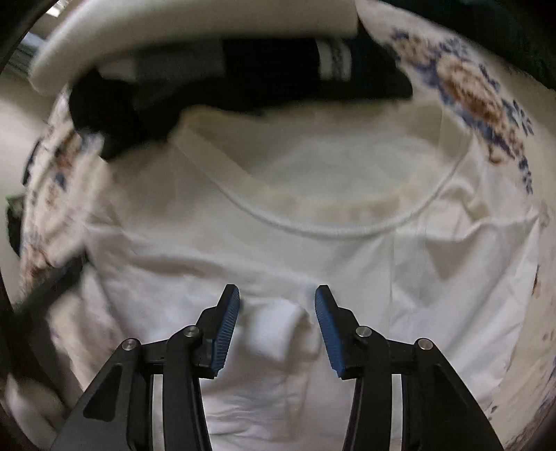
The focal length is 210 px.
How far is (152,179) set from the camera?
0.434ft

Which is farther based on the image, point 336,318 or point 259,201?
point 259,201

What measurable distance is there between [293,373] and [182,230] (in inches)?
4.22

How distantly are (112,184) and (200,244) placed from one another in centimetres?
10.2

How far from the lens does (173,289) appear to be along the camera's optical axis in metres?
0.12

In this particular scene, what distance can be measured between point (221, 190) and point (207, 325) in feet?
0.26

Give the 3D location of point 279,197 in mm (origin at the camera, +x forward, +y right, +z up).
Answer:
(120, 2, 21)

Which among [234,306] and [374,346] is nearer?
[374,346]

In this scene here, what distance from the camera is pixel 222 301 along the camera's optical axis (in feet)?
0.32

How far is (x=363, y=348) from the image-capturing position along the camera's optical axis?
65mm

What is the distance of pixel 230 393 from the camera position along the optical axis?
0.10m

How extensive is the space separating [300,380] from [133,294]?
12.0 cm

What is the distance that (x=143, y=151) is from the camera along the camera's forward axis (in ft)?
0.45

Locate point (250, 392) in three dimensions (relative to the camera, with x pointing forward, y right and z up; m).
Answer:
(0.102, -0.016, -0.094)

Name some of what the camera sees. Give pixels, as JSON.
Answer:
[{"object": "collar", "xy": [334, 226]}, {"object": "white T-shirt", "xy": [348, 278]}]

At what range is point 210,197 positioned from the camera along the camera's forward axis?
0.13 meters

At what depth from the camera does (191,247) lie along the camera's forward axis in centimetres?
11.9
